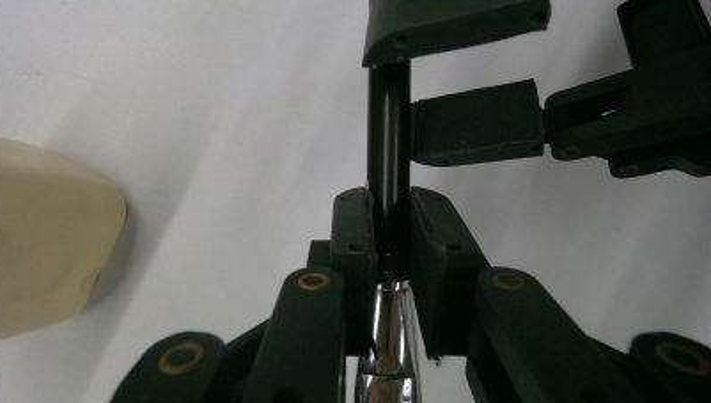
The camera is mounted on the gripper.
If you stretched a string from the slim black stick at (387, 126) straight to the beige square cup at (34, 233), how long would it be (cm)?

15.7

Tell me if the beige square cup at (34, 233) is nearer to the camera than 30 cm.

yes

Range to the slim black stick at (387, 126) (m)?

0.086

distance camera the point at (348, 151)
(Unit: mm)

202

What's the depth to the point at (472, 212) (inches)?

7.6

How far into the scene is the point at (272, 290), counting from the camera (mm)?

201

